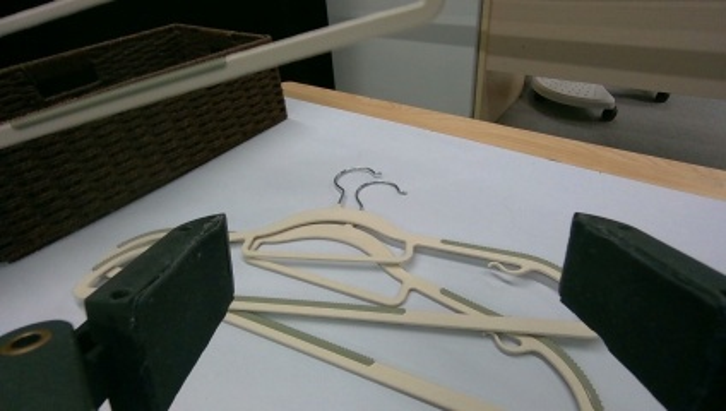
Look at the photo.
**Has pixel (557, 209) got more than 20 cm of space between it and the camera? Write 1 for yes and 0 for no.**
1

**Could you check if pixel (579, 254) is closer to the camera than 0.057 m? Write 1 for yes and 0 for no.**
0

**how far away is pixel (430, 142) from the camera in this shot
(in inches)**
Approximately 18.5 in.

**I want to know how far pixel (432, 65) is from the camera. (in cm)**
Looks like 153.7 cm.

